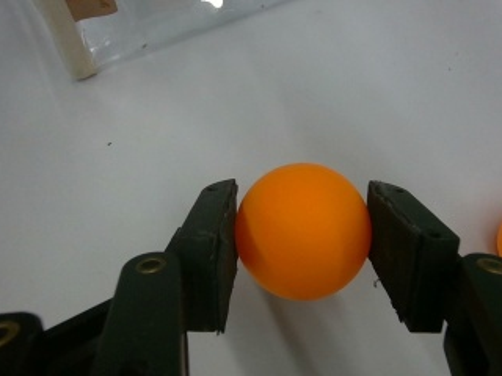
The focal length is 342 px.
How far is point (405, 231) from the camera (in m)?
0.073
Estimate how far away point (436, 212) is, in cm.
14.4
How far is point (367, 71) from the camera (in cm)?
16.8
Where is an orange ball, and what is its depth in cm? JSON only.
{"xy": [303, 231], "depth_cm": 7.3}
